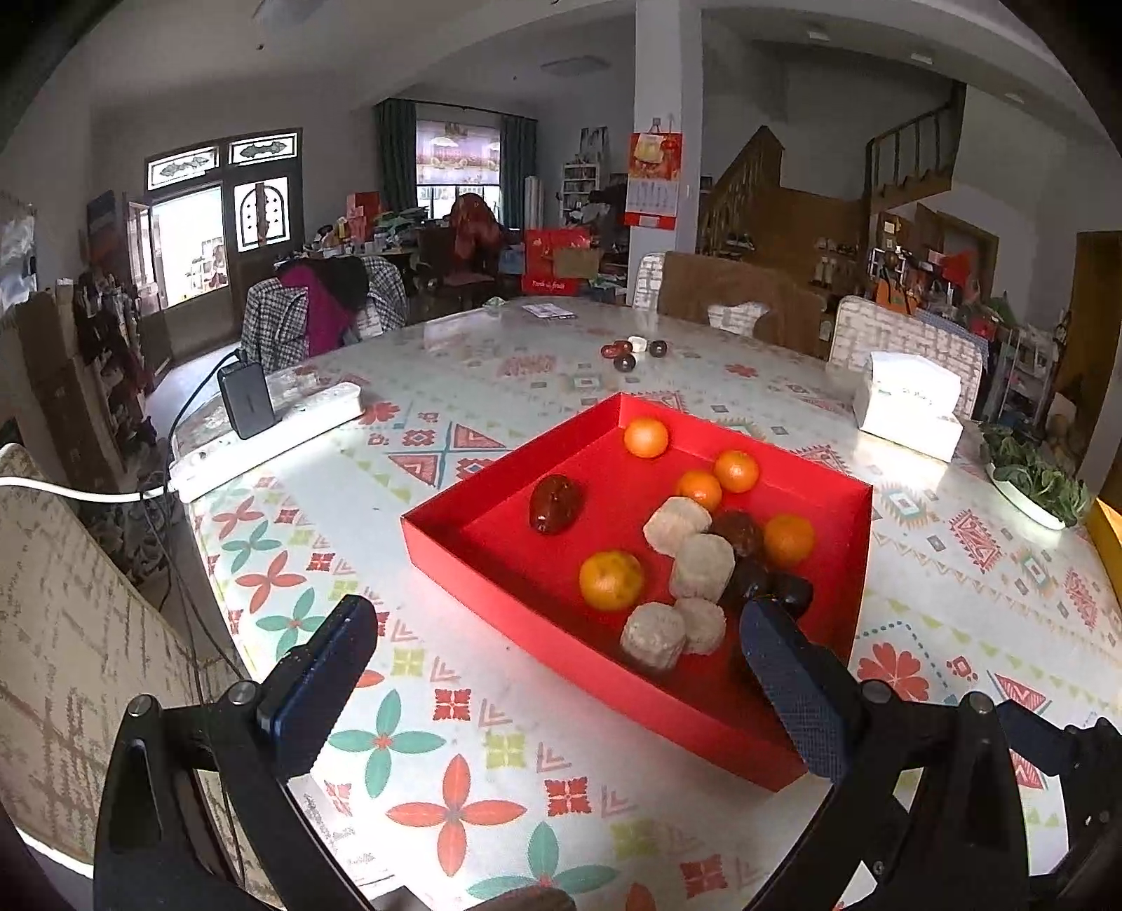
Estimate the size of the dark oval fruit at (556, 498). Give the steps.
Actual size ≈ 3.8 cm
Opposite edges: (556, 474), (556, 533)
Size in the image = 533 − 474 = 59 px
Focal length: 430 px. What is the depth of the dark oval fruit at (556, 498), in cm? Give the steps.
Distance = focal length × actual size / size in the image = 430 × 3.8 / 59 = 27.7 cm
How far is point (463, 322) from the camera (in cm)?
74.4
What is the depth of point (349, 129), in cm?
355.6
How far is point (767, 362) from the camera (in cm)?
61.3
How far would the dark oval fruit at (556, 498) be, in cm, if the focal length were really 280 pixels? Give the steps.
Distance = focal length × actual size / size in the image = 280 × 3.8 / 59 = 18.0 cm
